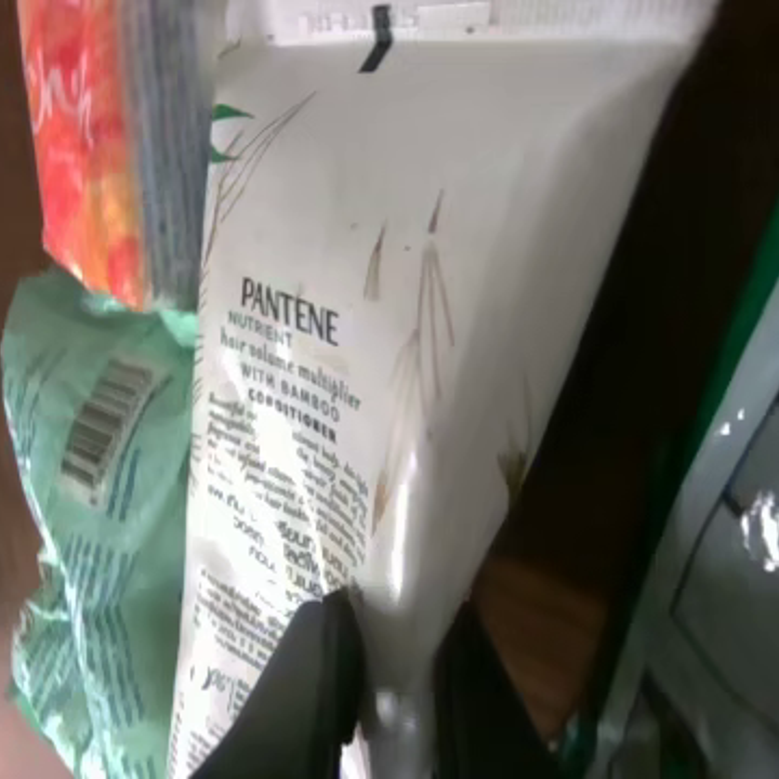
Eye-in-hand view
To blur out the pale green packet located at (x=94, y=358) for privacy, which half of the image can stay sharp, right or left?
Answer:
Right.
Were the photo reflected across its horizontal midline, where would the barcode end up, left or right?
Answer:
Left.
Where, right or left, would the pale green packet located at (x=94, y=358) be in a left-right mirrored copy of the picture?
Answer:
Right.
